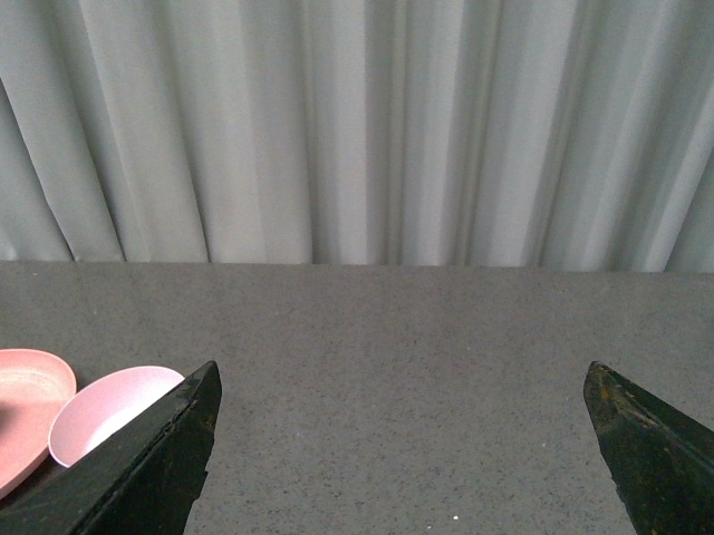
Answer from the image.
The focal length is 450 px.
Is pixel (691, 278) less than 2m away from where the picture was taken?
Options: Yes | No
Yes

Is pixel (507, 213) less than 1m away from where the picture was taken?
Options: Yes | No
Yes

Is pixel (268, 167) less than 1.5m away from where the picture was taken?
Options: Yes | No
Yes

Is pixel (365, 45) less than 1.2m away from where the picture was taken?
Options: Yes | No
Yes

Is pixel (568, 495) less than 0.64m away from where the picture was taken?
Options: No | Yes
Yes

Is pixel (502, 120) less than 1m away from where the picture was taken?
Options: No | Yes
Yes

